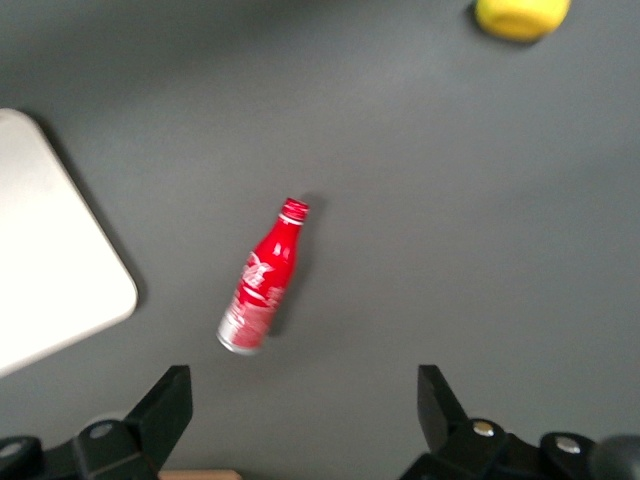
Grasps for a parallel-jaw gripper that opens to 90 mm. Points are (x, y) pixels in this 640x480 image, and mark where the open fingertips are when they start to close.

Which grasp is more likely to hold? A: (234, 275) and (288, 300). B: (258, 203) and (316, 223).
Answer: A

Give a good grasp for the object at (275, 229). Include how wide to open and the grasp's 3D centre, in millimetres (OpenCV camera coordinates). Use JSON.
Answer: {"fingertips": [[237, 264], [295, 288]], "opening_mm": 71, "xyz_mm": [-66, 40, 437]}

